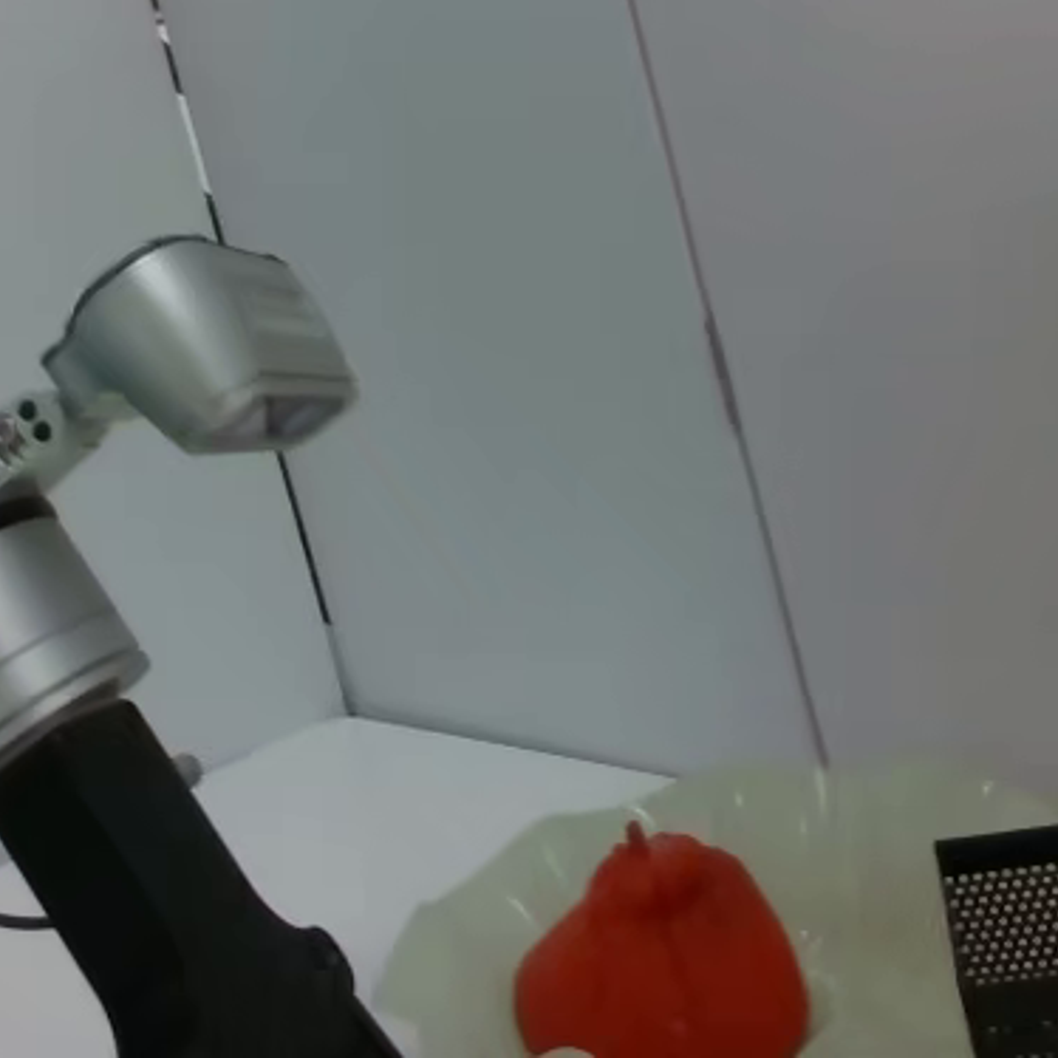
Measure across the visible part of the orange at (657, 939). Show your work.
Physical size ≈ 7.6 cm
Edge pixels: (538, 939), (787, 939)
Apparent size = 787 - 538 = 249 px
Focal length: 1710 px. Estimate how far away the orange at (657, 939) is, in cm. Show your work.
Distance from the camera = focal length · physical size / apparent size = 1710 · 7.6 / 249 = 52.2 cm
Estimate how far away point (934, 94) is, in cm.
57.0
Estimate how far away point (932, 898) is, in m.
0.564
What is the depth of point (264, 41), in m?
0.917
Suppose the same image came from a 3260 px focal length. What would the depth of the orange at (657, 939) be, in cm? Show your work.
Distance from the camera = focal length · physical size / apparent size = 3260 · 7.6 / 249 = 99.5 cm
